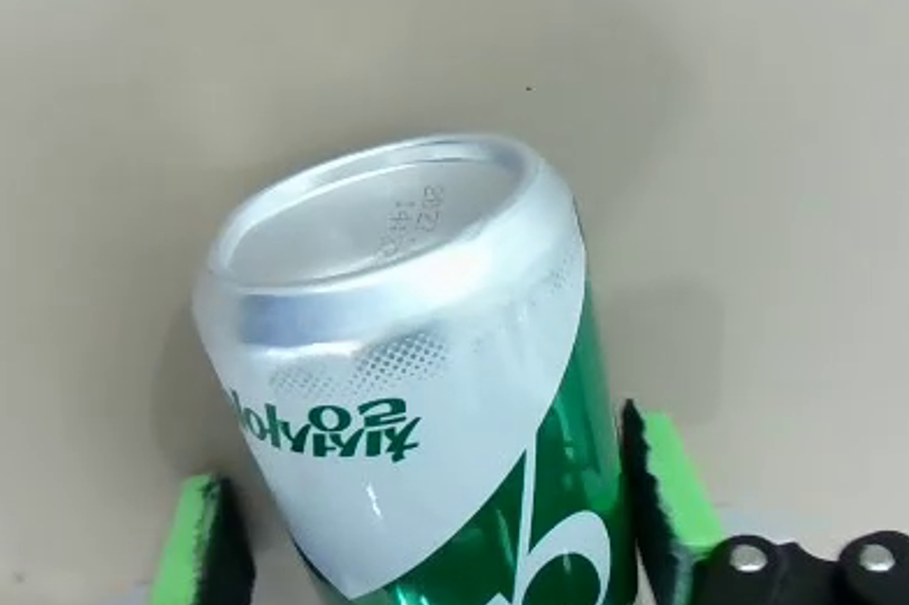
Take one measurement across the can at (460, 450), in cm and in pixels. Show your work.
Real span ≈ 4.6 cm
Edge pixels: (268, 483), (613, 424)
Span in pixels = √((613 - 268)² + (483 - 424)²) = 350 px
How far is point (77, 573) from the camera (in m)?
0.15
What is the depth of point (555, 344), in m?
0.10
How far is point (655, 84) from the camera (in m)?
0.13
